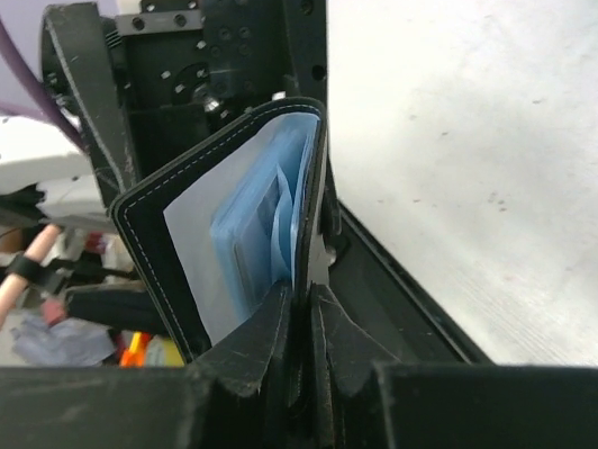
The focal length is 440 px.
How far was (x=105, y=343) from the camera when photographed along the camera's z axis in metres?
2.584

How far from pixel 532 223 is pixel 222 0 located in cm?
33.0

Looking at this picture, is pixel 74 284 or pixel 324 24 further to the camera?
pixel 74 284

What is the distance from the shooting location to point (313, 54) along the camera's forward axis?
21.9 cm

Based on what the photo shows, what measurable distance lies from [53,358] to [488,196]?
275.2cm

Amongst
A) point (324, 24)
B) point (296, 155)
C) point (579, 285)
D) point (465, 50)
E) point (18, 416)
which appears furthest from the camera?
point (465, 50)

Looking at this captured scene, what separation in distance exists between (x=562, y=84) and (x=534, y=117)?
0.036 m

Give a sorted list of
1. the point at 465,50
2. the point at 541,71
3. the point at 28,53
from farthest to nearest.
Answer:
the point at 28,53 > the point at 465,50 > the point at 541,71

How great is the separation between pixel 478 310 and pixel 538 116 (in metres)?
0.194

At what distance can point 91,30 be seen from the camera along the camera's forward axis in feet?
0.633

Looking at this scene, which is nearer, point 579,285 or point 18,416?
point 18,416

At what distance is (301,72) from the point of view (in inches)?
8.55

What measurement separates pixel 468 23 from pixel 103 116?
0.450 m

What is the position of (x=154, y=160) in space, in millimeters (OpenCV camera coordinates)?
(-75, -33, 234)

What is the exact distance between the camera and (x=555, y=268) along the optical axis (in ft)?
1.238

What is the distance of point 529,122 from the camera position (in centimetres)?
42.1

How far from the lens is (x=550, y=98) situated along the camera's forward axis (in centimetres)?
41.1

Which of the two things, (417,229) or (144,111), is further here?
(417,229)

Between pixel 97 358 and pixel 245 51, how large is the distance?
2789mm

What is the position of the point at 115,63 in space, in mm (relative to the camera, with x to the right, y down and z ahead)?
(-84, -74, 206)

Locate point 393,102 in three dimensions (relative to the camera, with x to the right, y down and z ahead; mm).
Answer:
(119, -152, 554)

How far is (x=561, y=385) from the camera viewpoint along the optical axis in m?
0.032

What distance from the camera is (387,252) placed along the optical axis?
517 mm
